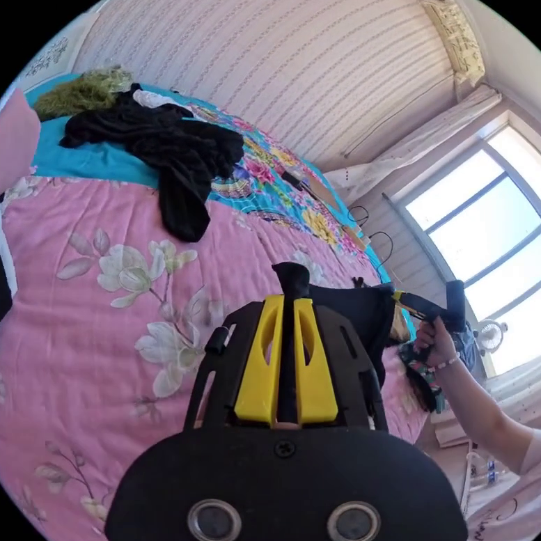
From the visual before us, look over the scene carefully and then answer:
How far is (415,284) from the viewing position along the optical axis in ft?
4.151

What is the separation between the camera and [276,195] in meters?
0.652

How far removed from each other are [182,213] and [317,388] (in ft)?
1.115

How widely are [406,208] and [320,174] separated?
87.1 cm

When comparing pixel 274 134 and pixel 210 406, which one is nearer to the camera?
pixel 210 406

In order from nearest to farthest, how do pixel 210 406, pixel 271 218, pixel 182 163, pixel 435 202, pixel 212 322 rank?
pixel 210 406
pixel 212 322
pixel 182 163
pixel 271 218
pixel 435 202

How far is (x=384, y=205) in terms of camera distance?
152.3 cm

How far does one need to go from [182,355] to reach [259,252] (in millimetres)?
254

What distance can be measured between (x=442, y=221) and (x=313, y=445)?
193.3 cm

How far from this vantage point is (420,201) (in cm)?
139.8

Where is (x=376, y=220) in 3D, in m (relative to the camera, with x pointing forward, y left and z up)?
(1.576, -0.935, 0.475)

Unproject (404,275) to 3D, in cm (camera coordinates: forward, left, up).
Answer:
(134.5, -107.2, -1.3)

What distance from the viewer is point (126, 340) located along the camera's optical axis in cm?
18.0

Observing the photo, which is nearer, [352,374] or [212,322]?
[352,374]

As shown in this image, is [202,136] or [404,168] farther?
[404,168]

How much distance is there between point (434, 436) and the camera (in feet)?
2.590

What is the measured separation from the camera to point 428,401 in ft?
1.425

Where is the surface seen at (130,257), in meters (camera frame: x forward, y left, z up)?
(0.235, 0.193, 0.023)

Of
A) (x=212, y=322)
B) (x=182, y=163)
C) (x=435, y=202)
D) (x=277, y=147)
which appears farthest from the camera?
(x=435, y=202)

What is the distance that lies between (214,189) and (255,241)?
0.588 feet

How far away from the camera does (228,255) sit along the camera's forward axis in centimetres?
35.1

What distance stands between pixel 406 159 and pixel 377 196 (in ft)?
1.467

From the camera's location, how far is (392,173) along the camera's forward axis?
1.451 meters
